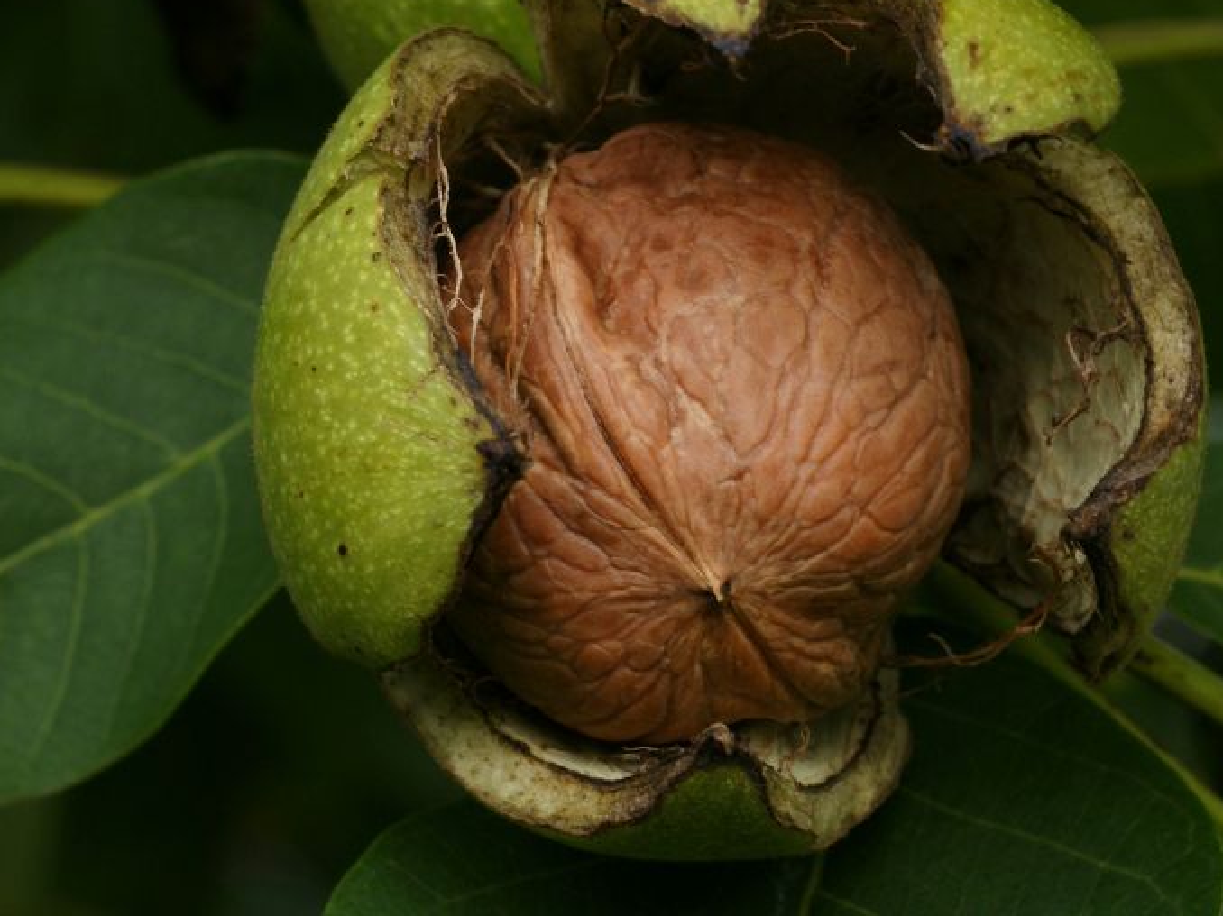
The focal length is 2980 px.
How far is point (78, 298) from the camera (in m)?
0.212
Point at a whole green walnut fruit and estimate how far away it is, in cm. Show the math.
Location: (614, 384)
Edges: (383, 673), (1083, 31)
Size in pixels = √((1083 − 383)² + (673 − 31)²) = 950 px
Actual size ≈ 5.5 cm
Depth = focal length × actual size ÷ size in pixels = 2980 × 5.5 ÷ 950 = 17.3 cm
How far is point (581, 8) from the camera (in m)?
0.180
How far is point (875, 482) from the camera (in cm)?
17.1
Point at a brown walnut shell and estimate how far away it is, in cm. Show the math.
Location: (708, 431)
Edges: (686, 734), (729, 128)
Size in pixels = √((729 − 686)² + (734 − 128)²) = 608 px
Actual size ≈ 3.5 cm
Depth = focal length × actual size ÷ size in pixels = 2980 × 3.5 ÷ 608 = 17.2 cm
